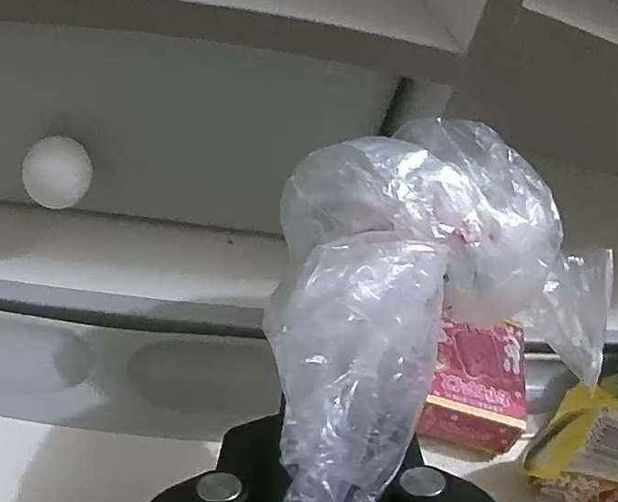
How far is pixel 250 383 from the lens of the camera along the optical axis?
184 millimetres

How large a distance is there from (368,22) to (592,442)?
0.507ft

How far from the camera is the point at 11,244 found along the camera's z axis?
19.2 cm

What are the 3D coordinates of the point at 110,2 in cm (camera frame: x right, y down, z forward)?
(-5.8, -7.3, 14.5)

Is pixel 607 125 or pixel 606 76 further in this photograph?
pixel 607 125

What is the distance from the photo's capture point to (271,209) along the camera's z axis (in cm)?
22.5

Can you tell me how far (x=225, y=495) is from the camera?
78 millimetres

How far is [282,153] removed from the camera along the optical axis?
202 mm

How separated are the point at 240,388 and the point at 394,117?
0.11 meters

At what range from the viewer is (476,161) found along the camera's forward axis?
138mm

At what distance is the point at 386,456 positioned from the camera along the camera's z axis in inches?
3.37

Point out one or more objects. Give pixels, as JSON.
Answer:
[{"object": "crumpled clear plastic bag", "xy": [381, 303]}]

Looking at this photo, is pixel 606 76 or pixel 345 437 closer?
pixel 345 437

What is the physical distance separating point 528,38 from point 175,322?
15.7 centimetres

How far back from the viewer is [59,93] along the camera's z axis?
0.17 m

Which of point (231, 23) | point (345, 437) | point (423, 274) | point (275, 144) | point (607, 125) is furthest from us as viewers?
point (607, 125)

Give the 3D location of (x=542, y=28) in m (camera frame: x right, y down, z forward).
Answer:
(0.079, -0.075, 0.168)

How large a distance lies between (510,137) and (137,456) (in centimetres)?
32.3
